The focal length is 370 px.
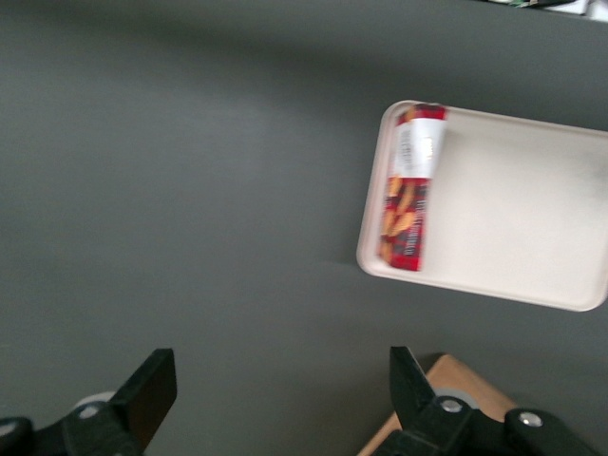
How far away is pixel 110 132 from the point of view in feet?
1.901

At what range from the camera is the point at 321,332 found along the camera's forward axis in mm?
596

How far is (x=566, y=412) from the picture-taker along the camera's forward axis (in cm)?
58.5

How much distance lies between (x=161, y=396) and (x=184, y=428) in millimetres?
594

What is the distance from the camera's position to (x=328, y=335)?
59.6 cm

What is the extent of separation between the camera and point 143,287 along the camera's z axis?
60.7 cm

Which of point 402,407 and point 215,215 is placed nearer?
point 402,407

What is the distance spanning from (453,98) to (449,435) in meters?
0.544

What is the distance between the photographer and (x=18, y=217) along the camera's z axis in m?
0.608

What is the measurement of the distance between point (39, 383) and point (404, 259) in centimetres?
65.9

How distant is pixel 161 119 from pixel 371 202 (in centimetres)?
35.1

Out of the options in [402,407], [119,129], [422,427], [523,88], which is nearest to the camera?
[422,427]

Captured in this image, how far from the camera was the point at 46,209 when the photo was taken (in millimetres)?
603

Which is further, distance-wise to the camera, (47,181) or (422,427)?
(47,181)

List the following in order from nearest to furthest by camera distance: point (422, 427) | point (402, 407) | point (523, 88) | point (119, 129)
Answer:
point (422, 427) → point (402, 407) → point (523, 88) → point (119, 129)

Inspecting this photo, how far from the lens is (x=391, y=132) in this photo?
0.550 meters

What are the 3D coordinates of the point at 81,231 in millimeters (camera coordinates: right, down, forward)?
(-371, -3, 603)

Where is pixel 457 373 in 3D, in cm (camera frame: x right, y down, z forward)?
(22.9, 21.4, 55.8)

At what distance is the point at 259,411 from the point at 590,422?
531 mm

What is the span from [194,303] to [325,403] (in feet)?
0.896

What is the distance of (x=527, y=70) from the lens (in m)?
0.529

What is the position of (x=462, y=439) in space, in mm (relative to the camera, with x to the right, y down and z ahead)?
(39, 51, 91)

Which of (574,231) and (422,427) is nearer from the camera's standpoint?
(422,427)
